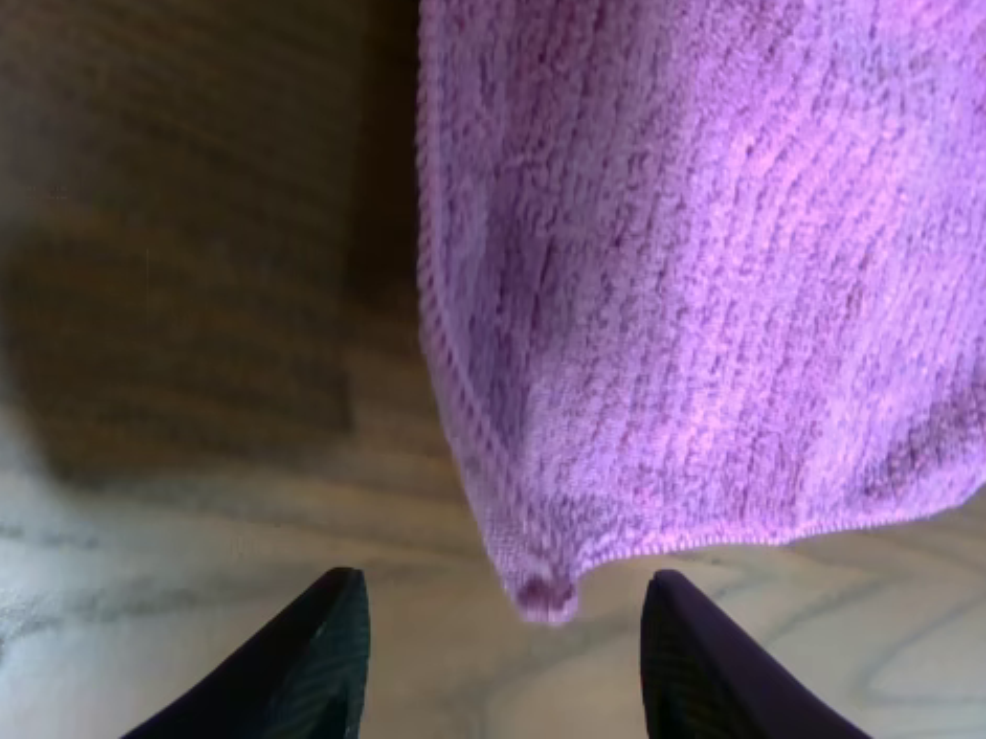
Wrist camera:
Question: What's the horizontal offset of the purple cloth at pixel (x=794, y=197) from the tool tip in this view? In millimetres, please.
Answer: Right: 57 millimeters

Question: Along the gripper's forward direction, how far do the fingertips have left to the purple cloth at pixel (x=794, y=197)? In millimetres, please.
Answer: About 60 millimeters

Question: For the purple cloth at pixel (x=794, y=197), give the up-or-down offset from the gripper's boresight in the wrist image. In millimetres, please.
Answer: Up: 44 millimeters

